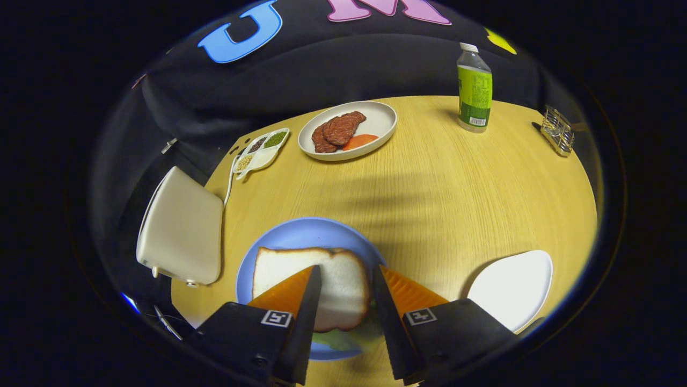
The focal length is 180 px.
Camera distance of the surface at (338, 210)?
24.2 centimeters.
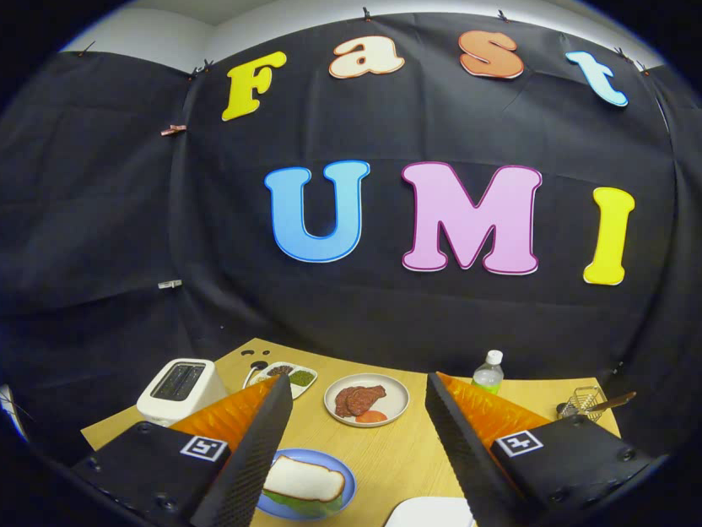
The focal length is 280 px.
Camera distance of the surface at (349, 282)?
80.0 centimeters.
